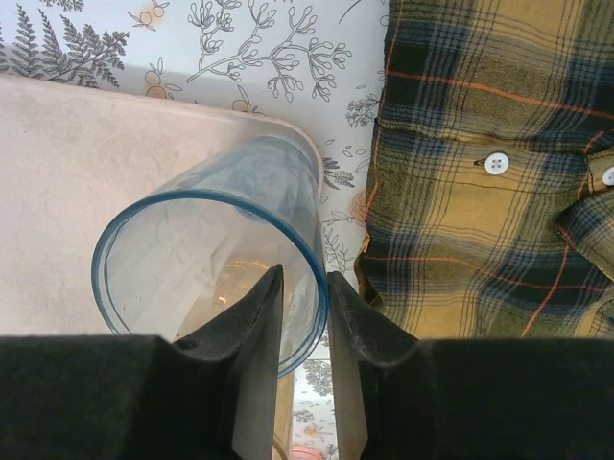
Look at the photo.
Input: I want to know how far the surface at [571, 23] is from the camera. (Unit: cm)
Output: 18.5 centimeters
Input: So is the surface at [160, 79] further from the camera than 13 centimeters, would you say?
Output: yes
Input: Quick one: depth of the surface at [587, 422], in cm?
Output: 3.1 centimeters
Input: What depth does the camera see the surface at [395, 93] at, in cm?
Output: 20.3 centimeters
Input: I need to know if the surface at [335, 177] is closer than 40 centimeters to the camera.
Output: yes
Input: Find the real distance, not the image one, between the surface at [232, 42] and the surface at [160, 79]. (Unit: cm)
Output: 5.2 centimeters
